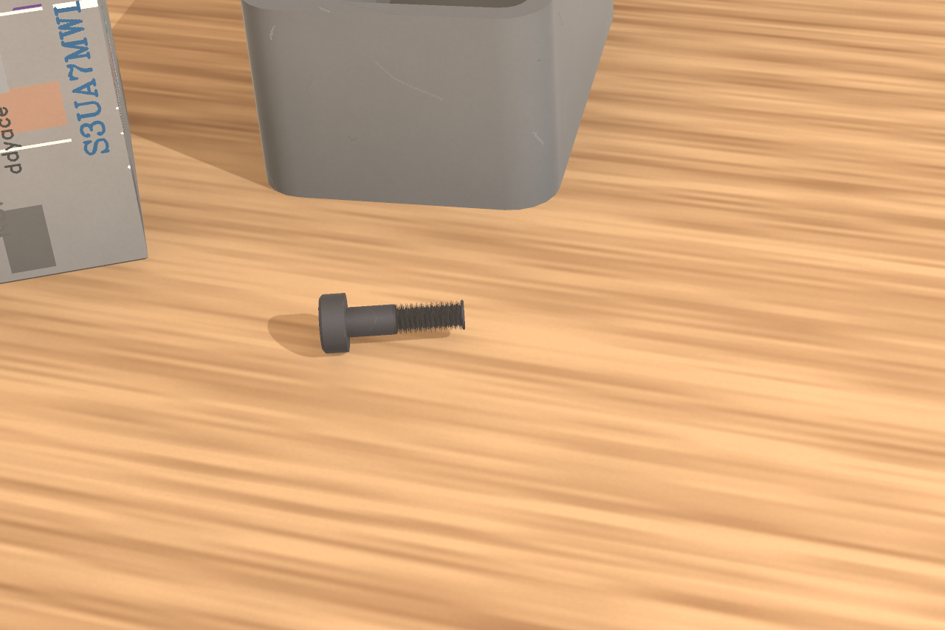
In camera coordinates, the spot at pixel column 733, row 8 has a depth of 448 millimetres.
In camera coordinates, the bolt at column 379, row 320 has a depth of 335 millimetres.
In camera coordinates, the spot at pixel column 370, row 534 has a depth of 298 millimetres.
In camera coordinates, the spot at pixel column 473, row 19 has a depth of 352 millimetres.
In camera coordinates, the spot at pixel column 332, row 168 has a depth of 380 millimetres.
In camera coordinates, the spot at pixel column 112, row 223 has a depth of 363 millimetres.
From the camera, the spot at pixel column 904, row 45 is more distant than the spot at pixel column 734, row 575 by 142 millimetres.
